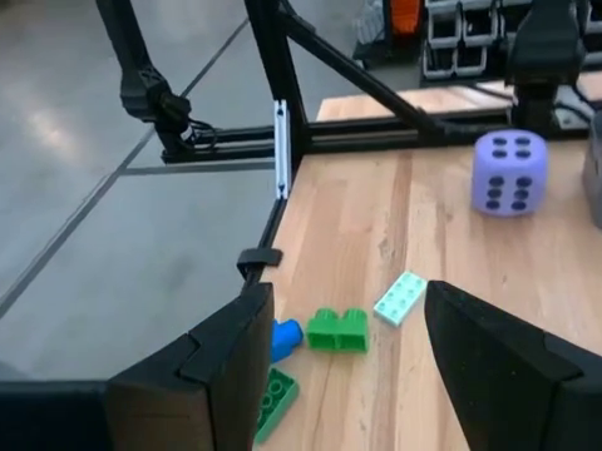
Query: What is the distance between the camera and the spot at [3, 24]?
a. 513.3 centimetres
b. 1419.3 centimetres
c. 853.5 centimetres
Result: a.
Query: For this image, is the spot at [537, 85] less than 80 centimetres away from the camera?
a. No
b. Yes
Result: b.
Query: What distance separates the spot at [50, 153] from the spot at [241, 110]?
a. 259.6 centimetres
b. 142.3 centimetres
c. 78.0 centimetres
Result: b.
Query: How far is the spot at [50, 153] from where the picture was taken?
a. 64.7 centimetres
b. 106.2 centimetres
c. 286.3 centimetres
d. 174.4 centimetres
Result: c.
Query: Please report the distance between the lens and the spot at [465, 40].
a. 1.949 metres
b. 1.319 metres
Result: a.
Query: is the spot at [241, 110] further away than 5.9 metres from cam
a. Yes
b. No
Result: b.
